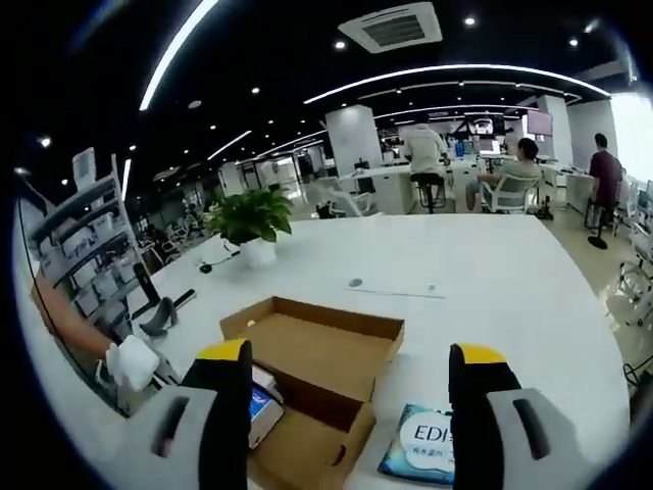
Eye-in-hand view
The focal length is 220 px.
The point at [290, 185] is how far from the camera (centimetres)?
approximately 562.7 centimetres
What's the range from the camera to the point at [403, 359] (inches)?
approximately 13.4 inches
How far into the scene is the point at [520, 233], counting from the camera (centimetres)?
approximately 61.6 centimetres
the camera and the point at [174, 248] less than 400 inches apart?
yes
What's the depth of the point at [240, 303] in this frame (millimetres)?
approximately 622 millimetres
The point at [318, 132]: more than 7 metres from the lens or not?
no
